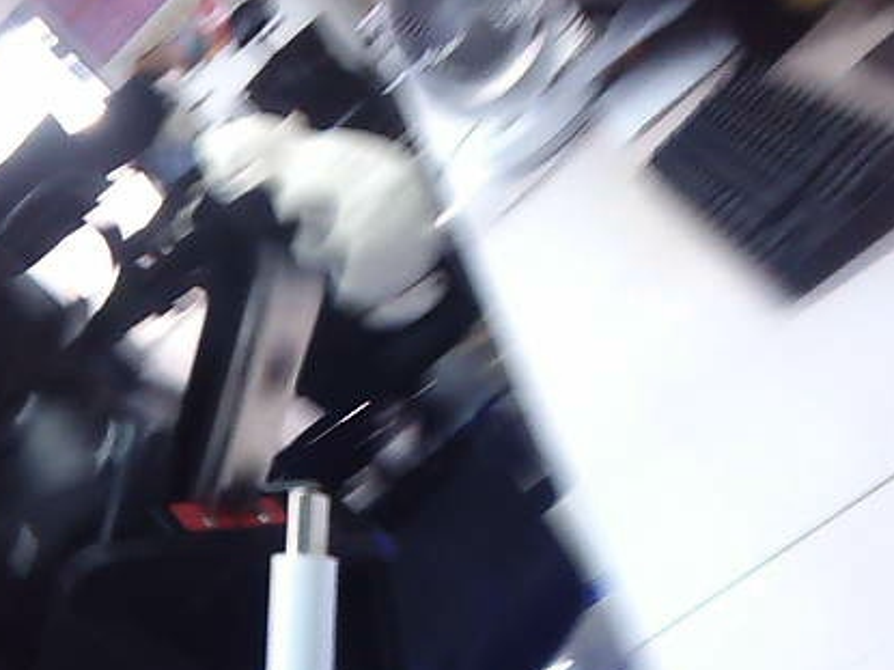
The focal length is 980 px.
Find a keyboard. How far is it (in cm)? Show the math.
Location: (804, 179)
Endpoints: (734, 240), (852, 112)
Size in pixels = √((852 - 734)² + (240 - 112)²) = 174 px
Actual size ≈ 12.6 cm
Distance from the camera = focal length · actual size / size in pixels = 980 · 12.6 / 174 = 71.0 cm
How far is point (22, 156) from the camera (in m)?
1.473
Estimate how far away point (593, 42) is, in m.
1.366
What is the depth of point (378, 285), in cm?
225.1
